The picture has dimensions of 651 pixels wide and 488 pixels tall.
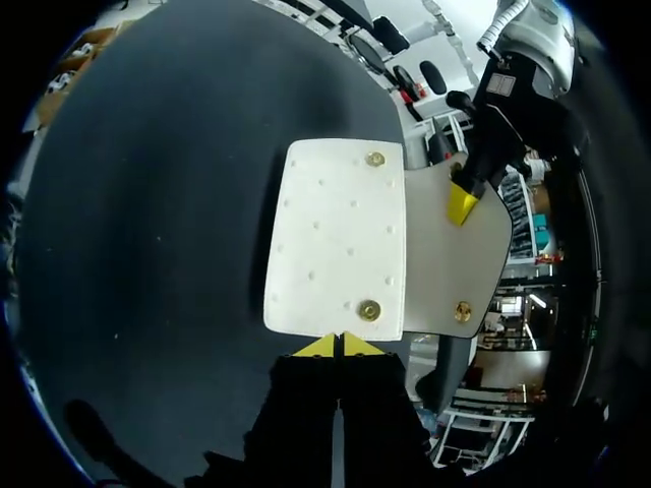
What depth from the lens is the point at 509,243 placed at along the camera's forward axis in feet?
0.46

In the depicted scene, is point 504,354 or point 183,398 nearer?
point 183,398

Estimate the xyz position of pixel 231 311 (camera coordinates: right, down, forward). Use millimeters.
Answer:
(-105, 59, 191)

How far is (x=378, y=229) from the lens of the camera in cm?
18.6

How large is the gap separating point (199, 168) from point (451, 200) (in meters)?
0.25

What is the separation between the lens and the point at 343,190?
196mm

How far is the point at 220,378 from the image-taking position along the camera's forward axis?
16.8 cm

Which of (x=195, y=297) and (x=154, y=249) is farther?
(x=195, y=297)

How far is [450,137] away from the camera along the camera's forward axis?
2915mm

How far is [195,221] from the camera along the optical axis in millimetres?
170

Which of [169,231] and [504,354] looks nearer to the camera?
[169,231]

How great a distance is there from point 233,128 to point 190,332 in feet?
0.73

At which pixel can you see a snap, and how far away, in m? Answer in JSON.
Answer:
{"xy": [368, 310], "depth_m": 0.172}

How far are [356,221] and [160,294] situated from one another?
0.19 meters

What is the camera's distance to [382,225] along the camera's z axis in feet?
0.61

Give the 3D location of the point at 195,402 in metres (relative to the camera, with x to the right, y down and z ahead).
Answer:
(-0.143, 0.151, 0.141)

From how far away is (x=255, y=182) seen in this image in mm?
220

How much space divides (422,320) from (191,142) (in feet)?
1.00
